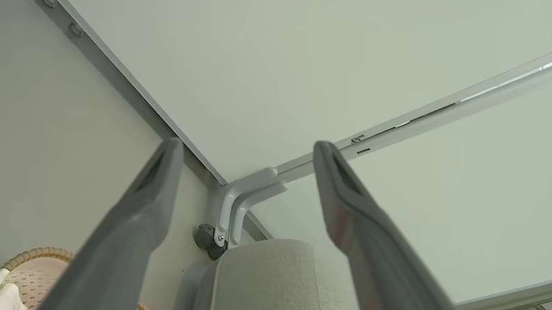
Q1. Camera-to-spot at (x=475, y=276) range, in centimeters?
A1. About 131.3 centimetres

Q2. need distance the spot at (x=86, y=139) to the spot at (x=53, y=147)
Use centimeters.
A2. About 8.3 centimetres

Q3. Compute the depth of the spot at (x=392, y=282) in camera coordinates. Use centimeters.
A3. About 6.8 centimetres

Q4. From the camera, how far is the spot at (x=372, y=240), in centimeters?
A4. About 7.6 centimetres

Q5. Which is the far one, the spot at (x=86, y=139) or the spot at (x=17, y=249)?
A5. The spot at (x=86, y=139)

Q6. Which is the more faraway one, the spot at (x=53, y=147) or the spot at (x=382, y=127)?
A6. The spot at (x=382, y=127)

